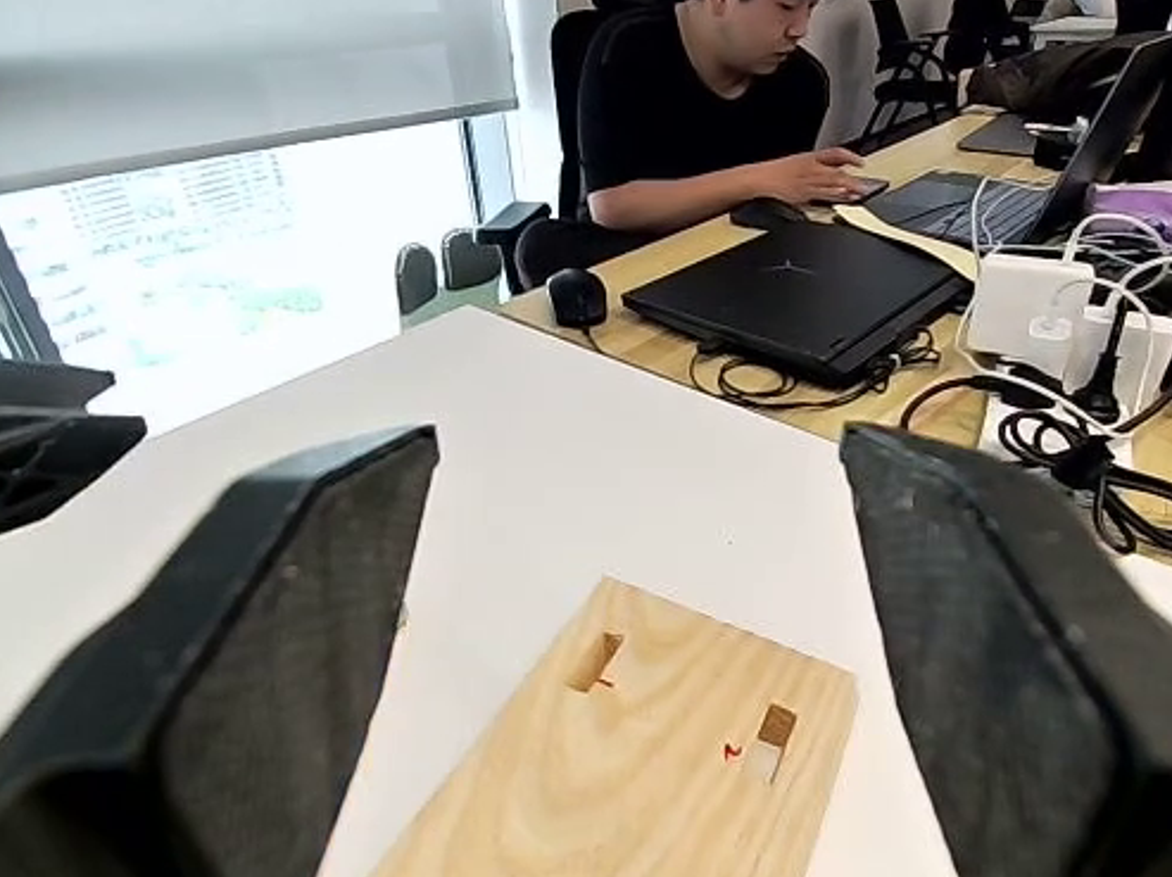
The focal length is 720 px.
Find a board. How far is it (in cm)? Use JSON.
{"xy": [619, 809], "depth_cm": 26.1}
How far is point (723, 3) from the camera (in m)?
0.898
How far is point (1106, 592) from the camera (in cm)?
6.1
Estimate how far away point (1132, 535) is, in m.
0.386
